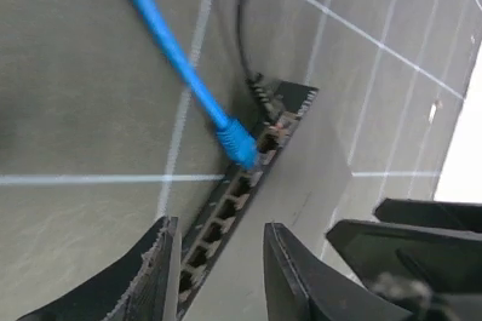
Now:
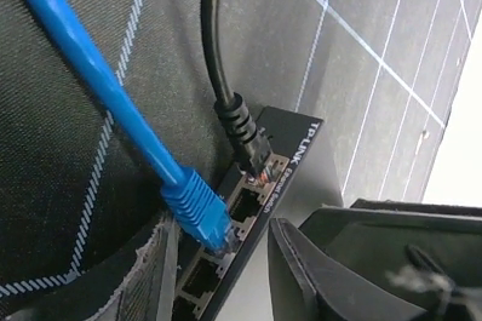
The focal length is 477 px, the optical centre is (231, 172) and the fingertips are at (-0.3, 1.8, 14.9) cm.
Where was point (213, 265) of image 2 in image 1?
[247, 180]
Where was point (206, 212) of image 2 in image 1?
[242, 144]
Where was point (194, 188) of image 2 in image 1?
[235, 129]
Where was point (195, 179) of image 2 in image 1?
[236, 124]
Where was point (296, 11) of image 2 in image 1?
[302, 17]
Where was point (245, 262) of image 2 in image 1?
[268, 178]
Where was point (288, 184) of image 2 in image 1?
[296, 131]
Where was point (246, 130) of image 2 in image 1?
[265, 95]
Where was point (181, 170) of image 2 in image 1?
[227, 118]
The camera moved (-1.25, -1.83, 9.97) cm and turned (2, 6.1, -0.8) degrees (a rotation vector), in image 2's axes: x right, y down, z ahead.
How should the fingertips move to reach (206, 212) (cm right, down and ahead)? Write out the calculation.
Same point in image 1: (242, 144)
Lens distortion: small
Corrected for the turn = (242, 144) rotated by (-2, -6.1, 0.8) degrees = (191, 160)
Shift in y = 160 - 212 = -52 px
Pixels from centre = 160 - 172 = -12 px
Depth = (focal length × move down - pixels from centre × move ahead) / shift = (477 × (-1.83) - (-12) × 9.97) / (-52) = (-872.91 - (-119.64)) / (-52) = -753.27 / (-52) = 14.5 cm
Right of the camera = (x - centre x) × depth / focal length = (206 - 231) × 14.5 / 477 = -0.8 cm
Down from the camera = (y - centre y) × depth / focal length = (212 - 172) × 14.5 / 477 = 1.2 cm
From the fingertips = (right, down, depth) - fingertips = (-0.8, 1.2, 14.5) - (-0.3, 1.8, 14.9) = (-0.5, -0.6, -0.4) cm
Between the fingers? yes
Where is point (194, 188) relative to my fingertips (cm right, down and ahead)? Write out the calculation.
Same point in image 1: (235, 129)
Lens distortion: small
Corrected for the turn = (235, 129) rotated by (-2, -6.1, 0.8) degrees = (185, 145)
Shift in y = 145 - 188 = -43 px
Pixels from centre = 145 - 172 = -27 px
Depth = (focal length × move down - pixels from centre × move ahead) / shift = (477 × (-1.83) - (-27) × 9.97) / (-43) = (-872.91 - (-269.19)) / (-43) = -603.72 / (-43) = 14.0 cm
Right of the camera = (x - centre x) × depth / focal length = (194 - 231) × 14.0 / 477 = -1.1 cm
Down from the camera = (y - centre y) × depth / focal length = (188 - 172) × 14.0 / 477 = 0.5 cm
From the fingertips = (right, down, depth) - fingertips = (-1.1, 0.5, 14.0) - (-0.3, 1.8, 14.9) = (-0.8, -1.3, -0.9) cm
Between the fingers? maybe
